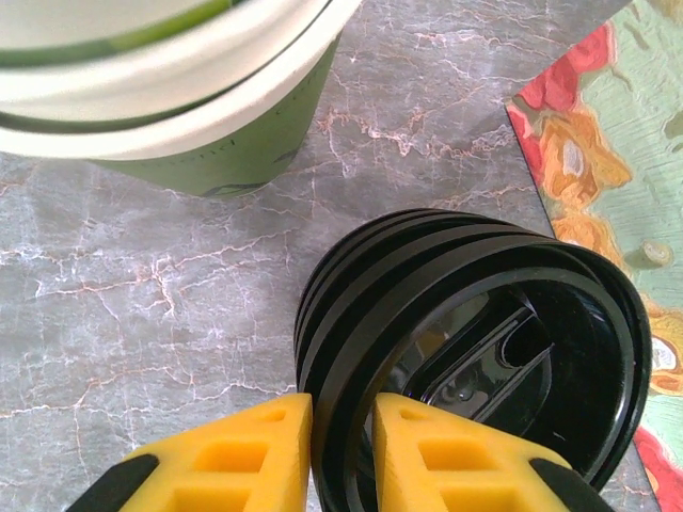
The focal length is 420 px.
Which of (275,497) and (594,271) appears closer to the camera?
(275,497)

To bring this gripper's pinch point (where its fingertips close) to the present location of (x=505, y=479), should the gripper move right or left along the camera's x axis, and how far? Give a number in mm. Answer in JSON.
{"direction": "right", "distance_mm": 23}

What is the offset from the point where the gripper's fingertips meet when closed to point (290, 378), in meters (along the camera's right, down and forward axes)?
(-0.019, 0.012, 0.069)

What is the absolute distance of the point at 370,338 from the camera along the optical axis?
0.269ft

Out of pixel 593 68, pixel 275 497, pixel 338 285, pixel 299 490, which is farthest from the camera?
pixel 593 68

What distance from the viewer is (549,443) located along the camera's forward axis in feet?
0.40

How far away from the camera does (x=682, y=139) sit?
11.2cm

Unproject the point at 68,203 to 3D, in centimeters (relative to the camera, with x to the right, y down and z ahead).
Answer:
(-10.1, -2.0, 15.7)

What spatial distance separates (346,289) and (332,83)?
105mm

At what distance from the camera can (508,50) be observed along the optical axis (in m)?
0.18

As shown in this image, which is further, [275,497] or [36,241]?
[36,241]

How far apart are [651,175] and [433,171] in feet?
0.24

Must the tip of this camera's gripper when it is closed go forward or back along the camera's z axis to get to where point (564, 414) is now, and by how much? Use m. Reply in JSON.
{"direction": "forward", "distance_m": 0.028}

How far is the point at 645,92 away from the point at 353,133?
0.312ft

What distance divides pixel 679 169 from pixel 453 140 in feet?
0.25

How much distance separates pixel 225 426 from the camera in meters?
0.07

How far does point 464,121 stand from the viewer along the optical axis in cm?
17.3

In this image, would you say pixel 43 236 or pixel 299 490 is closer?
pixel 299 490

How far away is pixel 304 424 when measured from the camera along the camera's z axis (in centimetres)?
8.2

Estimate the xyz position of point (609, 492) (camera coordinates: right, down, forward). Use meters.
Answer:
(0.114, 0.098, 0.173)

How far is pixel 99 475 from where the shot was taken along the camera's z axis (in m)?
0.15

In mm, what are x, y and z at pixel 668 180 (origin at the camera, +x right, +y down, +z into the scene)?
(96, -22, 120)

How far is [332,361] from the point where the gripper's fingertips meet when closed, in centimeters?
1.1

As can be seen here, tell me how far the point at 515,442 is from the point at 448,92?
145 millimetres

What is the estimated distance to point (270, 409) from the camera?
3.21 inches

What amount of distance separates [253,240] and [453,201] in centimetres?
8.2

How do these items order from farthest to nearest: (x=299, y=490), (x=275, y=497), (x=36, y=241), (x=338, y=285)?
(x=36, y=241)
(x=338, y=285)
(x=299, y=490)
(x=275, y=497)
